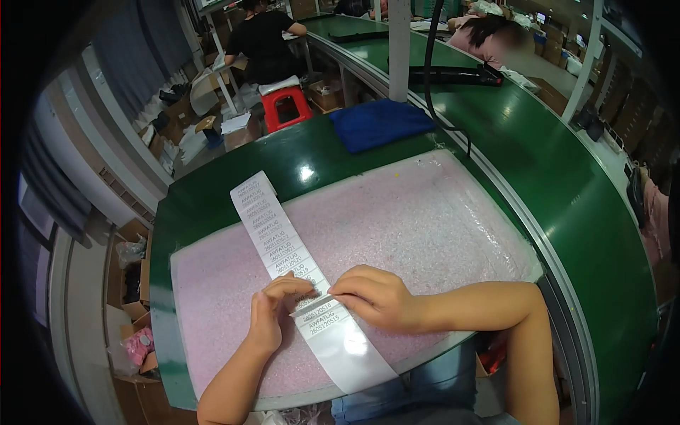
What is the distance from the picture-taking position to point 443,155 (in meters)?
0.431

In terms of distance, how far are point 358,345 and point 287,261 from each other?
169mm

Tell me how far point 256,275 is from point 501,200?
47.7 cm

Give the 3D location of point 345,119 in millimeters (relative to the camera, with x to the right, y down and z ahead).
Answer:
(-20, -231, 503)

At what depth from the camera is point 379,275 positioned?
0.720 feet

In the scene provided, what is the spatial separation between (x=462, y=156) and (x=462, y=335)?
1.197ft

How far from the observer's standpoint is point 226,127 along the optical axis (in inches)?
62.26

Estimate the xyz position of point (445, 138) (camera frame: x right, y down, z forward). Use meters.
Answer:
(0.221, -0.182, 0.476)

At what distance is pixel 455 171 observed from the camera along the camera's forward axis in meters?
0.402

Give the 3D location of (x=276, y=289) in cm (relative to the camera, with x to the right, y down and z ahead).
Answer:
(-9.2, 9.0, 23.9)

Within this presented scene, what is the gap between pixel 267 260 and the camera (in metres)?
0.334

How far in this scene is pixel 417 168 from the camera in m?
0.408

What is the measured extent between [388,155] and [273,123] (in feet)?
4.829

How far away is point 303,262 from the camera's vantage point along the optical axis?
13.03 inches

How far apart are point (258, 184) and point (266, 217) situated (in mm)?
64

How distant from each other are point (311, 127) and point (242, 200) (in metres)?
0.276

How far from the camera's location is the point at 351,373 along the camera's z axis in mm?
234

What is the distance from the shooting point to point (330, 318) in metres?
0.278
